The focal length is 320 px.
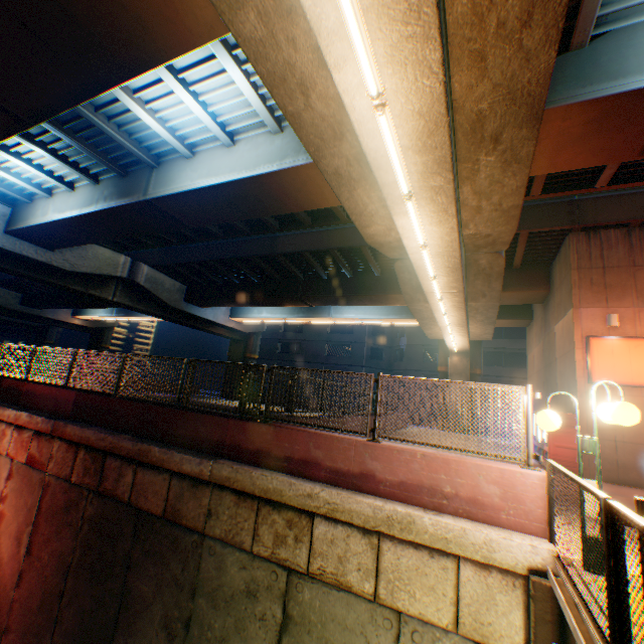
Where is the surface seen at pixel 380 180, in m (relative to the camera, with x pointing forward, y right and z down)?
(6.79, 1.24, -2.98)

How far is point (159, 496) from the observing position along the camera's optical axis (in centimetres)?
736

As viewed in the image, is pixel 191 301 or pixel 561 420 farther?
pixel 191 301

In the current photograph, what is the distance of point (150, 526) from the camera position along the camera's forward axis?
7277 millimetres

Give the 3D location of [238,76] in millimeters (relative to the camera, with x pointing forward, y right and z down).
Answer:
(7789, -2008, -5927)

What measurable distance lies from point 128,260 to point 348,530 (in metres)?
22.3

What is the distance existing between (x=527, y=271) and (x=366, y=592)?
625 inches

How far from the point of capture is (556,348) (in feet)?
45.4

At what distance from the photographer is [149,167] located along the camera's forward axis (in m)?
11.9

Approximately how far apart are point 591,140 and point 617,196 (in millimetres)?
7513

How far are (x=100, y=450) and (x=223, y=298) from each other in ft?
53.6

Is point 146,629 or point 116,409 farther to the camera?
point 116,409

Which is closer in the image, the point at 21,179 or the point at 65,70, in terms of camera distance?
the point at 65,70

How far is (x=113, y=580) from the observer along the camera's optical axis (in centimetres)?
738

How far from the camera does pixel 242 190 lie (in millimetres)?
10234

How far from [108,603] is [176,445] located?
3676mm

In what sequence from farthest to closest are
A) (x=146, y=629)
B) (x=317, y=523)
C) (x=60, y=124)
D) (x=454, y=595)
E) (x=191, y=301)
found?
1. (x=191, y=301)
2. (x=60, y=124)
3. (x=146, y=629)
4. (x=317, y=523)
5. (x=454, y=595)

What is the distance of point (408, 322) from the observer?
959 inches

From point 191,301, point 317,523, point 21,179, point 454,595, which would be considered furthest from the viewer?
point 191,301

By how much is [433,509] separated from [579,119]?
800 cm

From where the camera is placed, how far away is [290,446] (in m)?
6.54

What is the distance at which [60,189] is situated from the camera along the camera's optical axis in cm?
1441

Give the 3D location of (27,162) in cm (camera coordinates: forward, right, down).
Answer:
(1245, -1138, -616)
